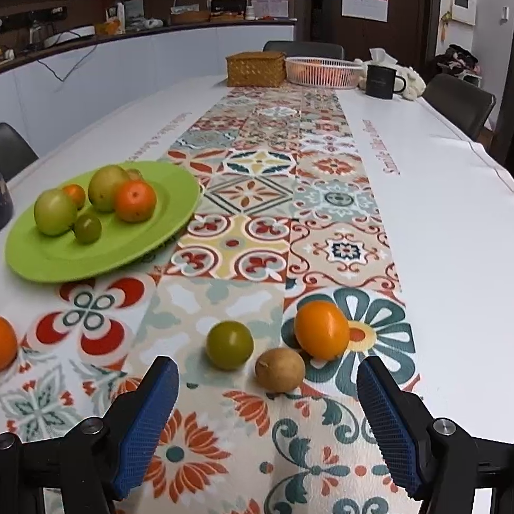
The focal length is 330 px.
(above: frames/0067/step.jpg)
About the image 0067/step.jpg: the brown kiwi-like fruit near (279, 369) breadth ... 2.8 centimetres.
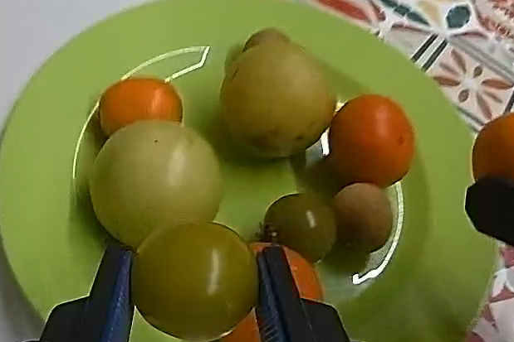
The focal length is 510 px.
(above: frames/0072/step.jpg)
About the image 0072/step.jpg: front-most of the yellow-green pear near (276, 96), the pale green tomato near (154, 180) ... The pale green tomato.
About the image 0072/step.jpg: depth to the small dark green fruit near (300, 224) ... 18.0 centimetres.
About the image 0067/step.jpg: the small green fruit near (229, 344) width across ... 2.9 centimetres.
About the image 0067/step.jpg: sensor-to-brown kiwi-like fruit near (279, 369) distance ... 16.9 centimetres.
